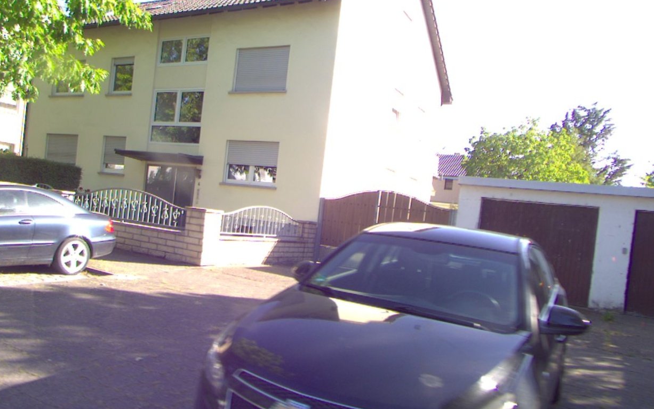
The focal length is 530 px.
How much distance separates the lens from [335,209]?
1473 cm

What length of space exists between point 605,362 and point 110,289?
668 cm

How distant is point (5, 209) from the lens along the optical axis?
760 cm

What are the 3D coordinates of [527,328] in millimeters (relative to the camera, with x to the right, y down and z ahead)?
(1137, 684, 3072)

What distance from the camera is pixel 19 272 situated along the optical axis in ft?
26.9

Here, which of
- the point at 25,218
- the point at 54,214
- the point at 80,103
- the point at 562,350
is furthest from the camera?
the point at 80,103

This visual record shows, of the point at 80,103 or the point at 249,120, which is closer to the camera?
the point at 249,120

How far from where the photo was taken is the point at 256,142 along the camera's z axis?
1607 cm

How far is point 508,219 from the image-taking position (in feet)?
42.3

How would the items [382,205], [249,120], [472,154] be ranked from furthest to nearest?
[472,154] > [249,120] > [382,205]

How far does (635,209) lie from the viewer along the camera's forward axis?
11589mm

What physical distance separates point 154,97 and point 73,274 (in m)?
10.9

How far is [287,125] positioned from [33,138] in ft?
40.0

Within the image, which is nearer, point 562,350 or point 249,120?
point 562,350

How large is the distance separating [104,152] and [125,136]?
1.27 m

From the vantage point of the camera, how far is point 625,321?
10827 mm

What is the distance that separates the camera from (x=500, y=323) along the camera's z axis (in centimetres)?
310

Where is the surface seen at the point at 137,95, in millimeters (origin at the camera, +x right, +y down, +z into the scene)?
(-6783, -3737, 18439)

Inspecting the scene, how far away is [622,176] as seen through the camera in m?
65.9

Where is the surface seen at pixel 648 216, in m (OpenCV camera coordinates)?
(6.76, 0.26, 11.68)

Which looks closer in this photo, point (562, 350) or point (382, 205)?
point (562, 350)

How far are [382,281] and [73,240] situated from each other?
621 cm

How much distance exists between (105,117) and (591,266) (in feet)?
53.7
